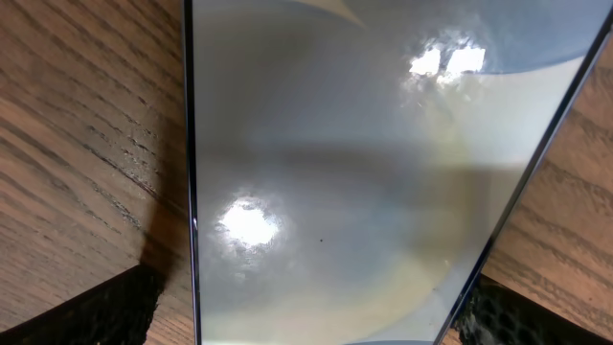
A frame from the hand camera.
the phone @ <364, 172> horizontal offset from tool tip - Right 0.015 meters.
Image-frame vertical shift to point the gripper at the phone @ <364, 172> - Up.
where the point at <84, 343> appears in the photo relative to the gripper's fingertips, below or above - Below.
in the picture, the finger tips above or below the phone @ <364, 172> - Below.
